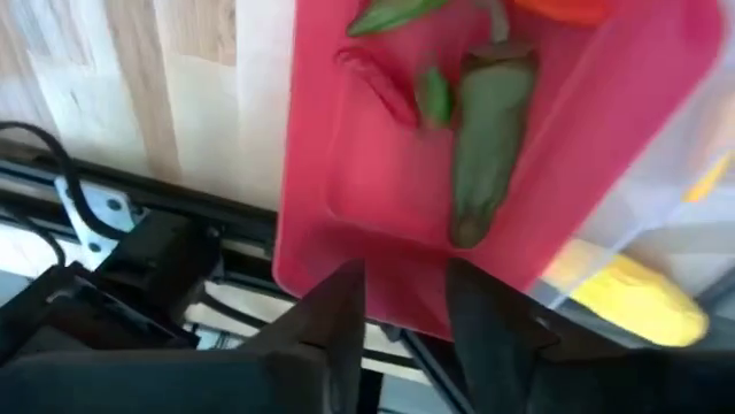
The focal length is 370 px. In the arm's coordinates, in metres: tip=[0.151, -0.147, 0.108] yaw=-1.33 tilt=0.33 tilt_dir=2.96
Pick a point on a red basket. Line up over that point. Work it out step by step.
Red basket: at (379, 173)
Going straight down, the gripper lands at: (419, 125)
Error right in the picture ≈ -0.022 m
Error up in the picture ≈ -0.038 m
Picture right, in the arm's axes = (cos(yaw), sin(yaw)) = (cos(-1.33), sin(-1.33)) = (0.238, -0.971)
Picture up, in the arm's axes = (-sin(yaw), cos(yaw)) = (0.971, 0.238)
Move = error right × picture right + error up × picture up = -0.022 × (0.238, -0.971) + (-0.038) × (0.971, 0.238) = (-0.042, 0.012) m
New position = tip + move = (0.151, -0.147) + (-0.042, 0.012) = (0.109, -0.135) m
Length of the move = √((-0.042)² + 0.012²) = 0.044 m
Lined up to begin with (within 0.02 m)? 0.044 ≥ 0.02, so no
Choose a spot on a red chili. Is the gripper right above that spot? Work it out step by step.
Red chili: at (379, 85)
Going straight down, the gripper lands at: (419, 125)
Error right in the picture ≈ -0.021 m
Error up in the picture ≈ 0.021 m
Picture right, in the arm's axes = (cos(yaw), sin(yaw)) = (cos(-1.33), sin(-1.33)) = (0.238, -0.971)
Picture up, in the arm's axes = (-sin(yaw), cos(yaw)) = (0.971, 0.238)
Move = error right × picture right + error up × picture up = -0.021 × (0.238, -0.971) + 0.021 × (0.971, 0.238) = (0.015, 0.025) m
New position = tip + move = (0.151, -0.147) + (0.015, 0.025) = (0.166, -0.122) m
Length of the move = √(0.015² + 0.025²) = 0.029 m
Lined up (within 0.02 m)? 0.029 ≥ 0.02, so no
